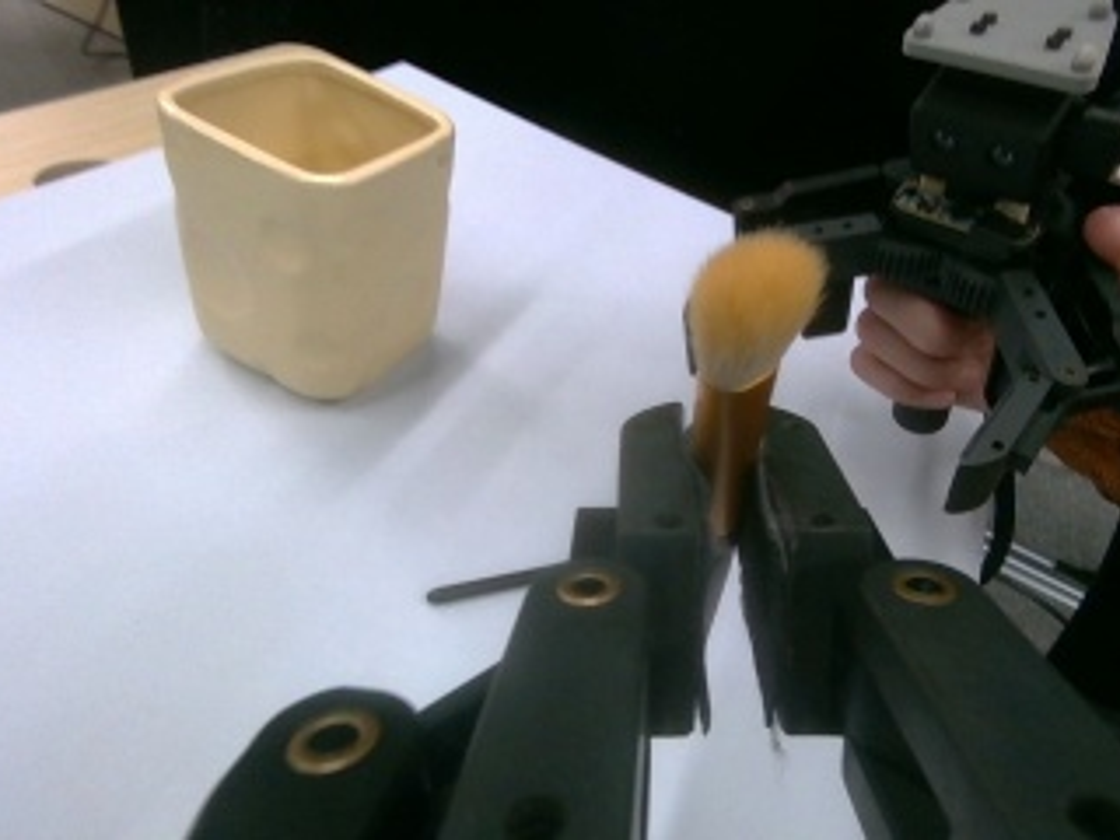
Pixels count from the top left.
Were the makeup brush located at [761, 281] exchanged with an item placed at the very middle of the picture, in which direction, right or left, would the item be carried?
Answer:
right
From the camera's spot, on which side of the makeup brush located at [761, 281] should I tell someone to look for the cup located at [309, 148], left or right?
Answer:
left
